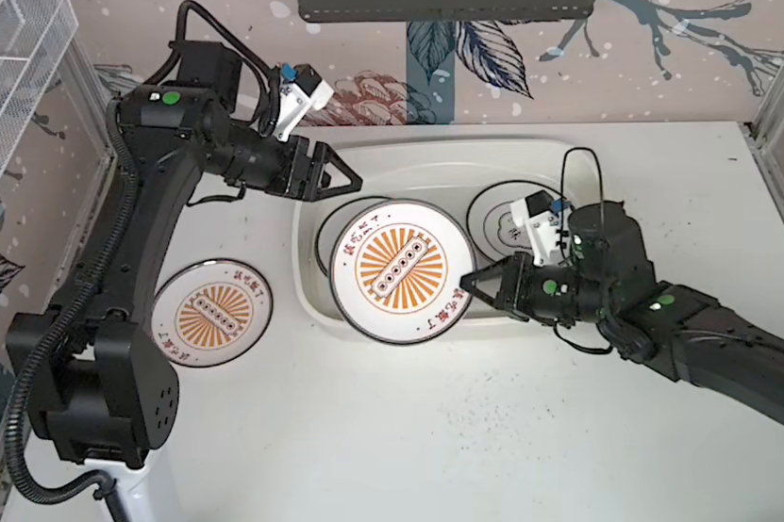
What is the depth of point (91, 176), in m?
1.24
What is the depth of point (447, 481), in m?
0.86
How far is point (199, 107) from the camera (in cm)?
60.4
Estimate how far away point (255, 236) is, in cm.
109.7
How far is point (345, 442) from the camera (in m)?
0.89
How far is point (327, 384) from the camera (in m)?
0.94
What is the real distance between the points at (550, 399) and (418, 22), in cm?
61.6
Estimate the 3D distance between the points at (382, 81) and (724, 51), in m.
0.58
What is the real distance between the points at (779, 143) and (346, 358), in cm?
88.0
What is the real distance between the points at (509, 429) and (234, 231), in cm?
52.3
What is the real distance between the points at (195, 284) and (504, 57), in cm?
62.5
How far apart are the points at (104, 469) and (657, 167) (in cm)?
99.0
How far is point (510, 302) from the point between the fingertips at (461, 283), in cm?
11.2
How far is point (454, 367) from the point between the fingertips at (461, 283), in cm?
18.3
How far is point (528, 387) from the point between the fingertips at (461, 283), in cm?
21.2
